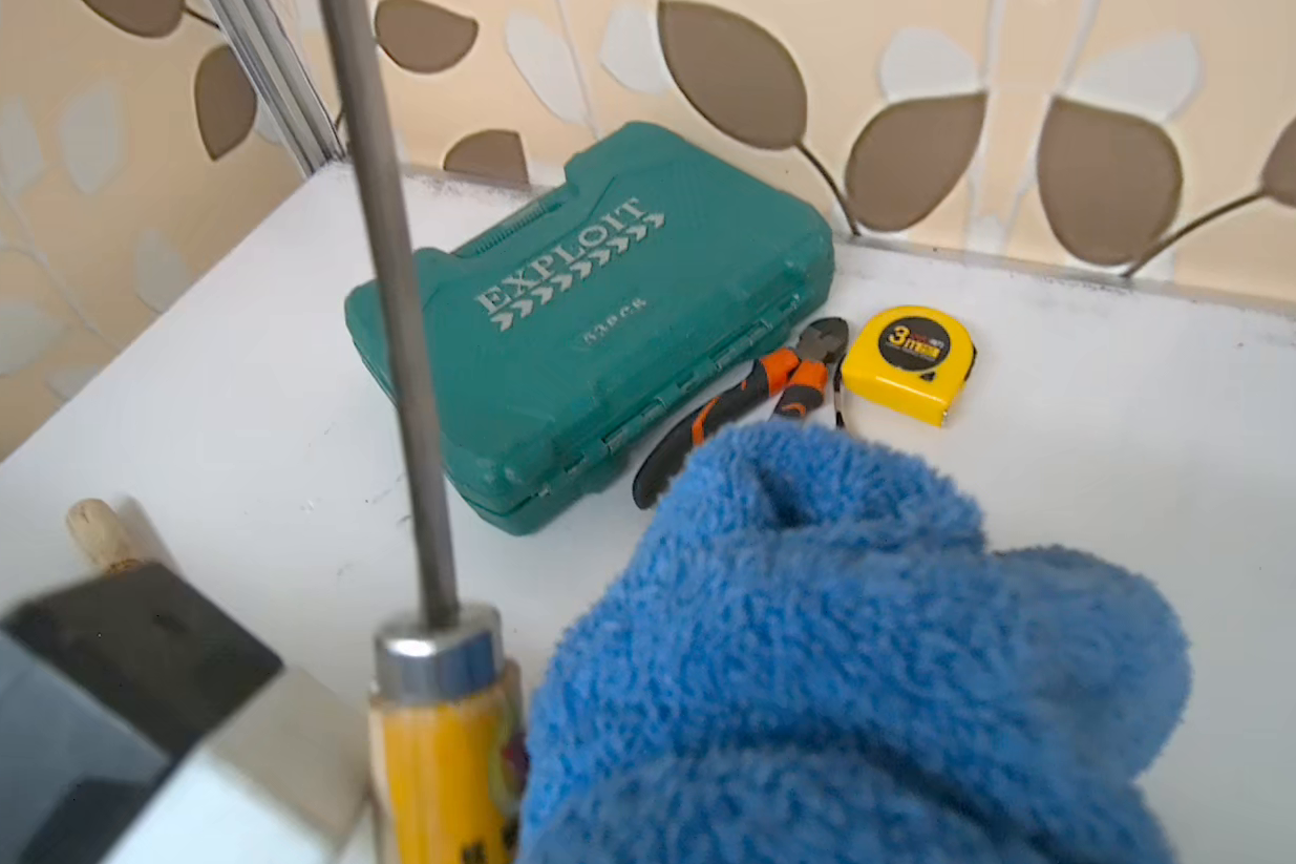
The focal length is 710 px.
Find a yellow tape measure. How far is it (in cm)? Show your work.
Position in the image: (906, 361)
Opposite edges: (855, 337), (967, 380)
Size in pixels = sqrt((967 - 855)^2 + (380 - 337)^2) = 120 px
Physical size ≈ 5.8 cm
Depth = focal length * physical size / size in pixels = 710 * 5.8 / 120 = 34.3 cm
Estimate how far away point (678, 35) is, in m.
0.442
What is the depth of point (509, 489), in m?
0.337
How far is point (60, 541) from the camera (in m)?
0.434
